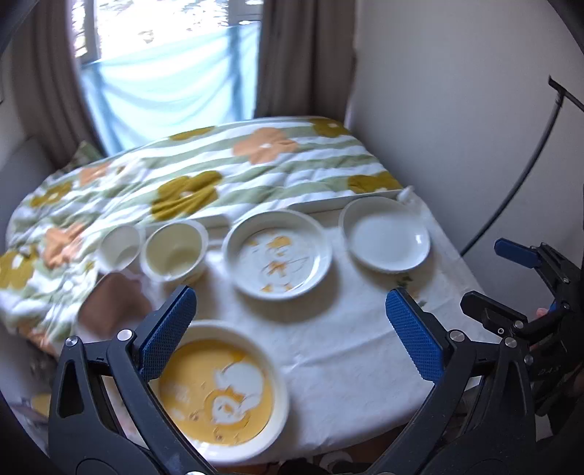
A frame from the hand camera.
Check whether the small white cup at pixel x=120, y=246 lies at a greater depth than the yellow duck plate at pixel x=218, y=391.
yes
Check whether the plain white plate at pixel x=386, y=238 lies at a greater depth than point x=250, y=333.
yes
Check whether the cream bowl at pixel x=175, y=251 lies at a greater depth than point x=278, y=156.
no
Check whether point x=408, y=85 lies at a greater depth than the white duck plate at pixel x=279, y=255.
yes
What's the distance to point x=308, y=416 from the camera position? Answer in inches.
about 8.1 in
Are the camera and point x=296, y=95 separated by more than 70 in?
no
